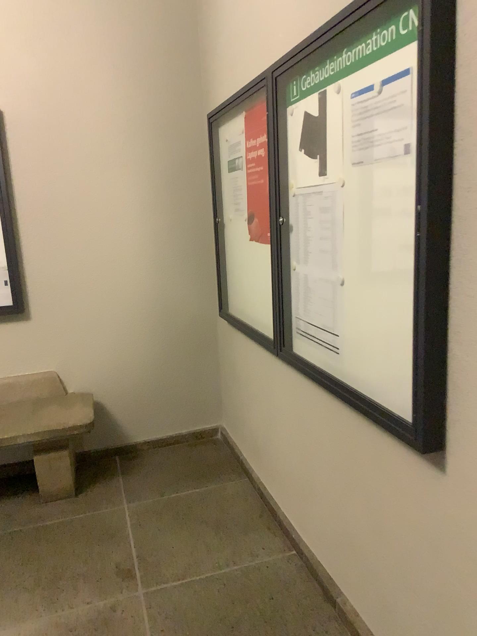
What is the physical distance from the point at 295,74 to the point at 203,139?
1354 millimetres

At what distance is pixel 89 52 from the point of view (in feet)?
9.53

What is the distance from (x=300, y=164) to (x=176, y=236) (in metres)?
1.48

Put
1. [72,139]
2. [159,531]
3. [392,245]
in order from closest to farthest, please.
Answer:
[392,245]
[159,531]
[72,139]

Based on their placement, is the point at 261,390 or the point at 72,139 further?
the point at 72,139

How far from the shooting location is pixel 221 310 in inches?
125

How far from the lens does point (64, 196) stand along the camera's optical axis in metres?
3.00

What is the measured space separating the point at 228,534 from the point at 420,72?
81.2 inches

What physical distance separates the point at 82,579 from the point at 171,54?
274cm

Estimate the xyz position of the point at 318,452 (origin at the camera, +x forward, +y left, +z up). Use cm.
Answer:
(204, -31, -55)

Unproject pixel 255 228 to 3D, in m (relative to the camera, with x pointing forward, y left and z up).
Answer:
(2.41, -0.08, 0.38)

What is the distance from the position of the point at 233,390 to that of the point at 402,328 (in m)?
1.85

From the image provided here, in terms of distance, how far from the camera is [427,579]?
1.41 metres

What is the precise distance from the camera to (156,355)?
3.32 meters

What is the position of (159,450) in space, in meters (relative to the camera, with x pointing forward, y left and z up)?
(3.34, 0.50, -0.88)

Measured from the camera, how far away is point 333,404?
1873mm

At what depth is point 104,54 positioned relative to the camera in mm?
2932

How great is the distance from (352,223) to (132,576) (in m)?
1.70

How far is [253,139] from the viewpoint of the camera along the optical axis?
2.32 meters

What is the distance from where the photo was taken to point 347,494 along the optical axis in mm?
1821

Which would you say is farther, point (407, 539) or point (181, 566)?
point (181, 566)

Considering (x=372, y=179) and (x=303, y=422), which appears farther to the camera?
(x=303, y=422)

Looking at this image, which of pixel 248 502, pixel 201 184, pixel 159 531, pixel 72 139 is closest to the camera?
pixel 159 531
